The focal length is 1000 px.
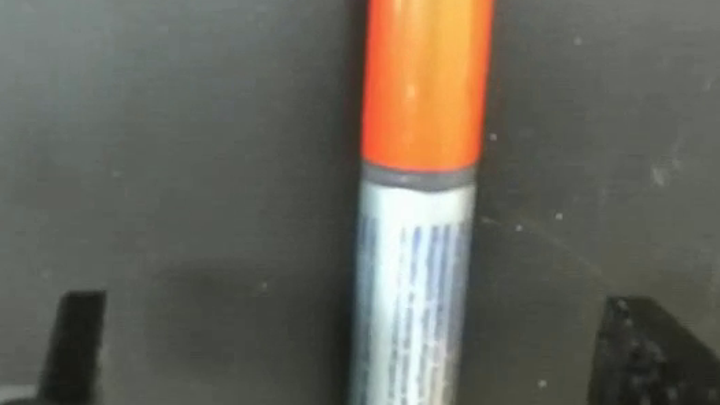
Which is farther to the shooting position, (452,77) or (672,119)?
(672,119)

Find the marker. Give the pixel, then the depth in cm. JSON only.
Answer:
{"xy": [418, 275], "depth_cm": 16.6}

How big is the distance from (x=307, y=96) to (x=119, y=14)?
0.034 meters

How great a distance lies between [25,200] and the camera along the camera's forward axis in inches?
6.48

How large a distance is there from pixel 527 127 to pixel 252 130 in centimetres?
4.6

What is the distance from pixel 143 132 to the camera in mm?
164

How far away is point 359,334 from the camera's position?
0.572 feet

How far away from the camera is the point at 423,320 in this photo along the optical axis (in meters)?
0.169

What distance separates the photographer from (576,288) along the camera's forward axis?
189 mm

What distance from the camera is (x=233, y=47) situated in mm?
162

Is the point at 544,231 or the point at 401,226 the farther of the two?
the point at 544,231

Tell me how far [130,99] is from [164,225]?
0.023m

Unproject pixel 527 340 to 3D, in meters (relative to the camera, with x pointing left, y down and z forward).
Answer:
(-0.030, 0.025, 0.191)

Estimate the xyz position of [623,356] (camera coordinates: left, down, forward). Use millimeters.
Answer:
(-39, 24, 164)

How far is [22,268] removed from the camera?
0.553ft

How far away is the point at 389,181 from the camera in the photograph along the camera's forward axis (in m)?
0.162

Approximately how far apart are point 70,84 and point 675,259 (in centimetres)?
11.0
